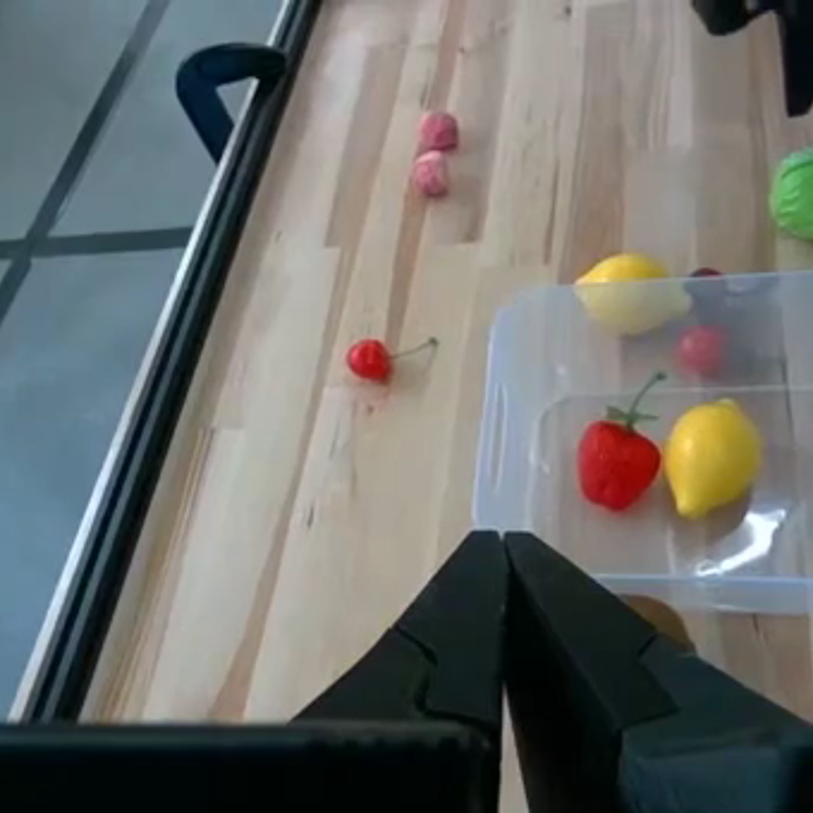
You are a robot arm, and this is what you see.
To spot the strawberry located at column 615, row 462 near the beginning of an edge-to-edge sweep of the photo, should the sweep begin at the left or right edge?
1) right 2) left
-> 1
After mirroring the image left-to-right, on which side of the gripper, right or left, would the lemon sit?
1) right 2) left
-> 2
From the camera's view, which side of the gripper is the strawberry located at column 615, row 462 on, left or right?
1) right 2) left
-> 1
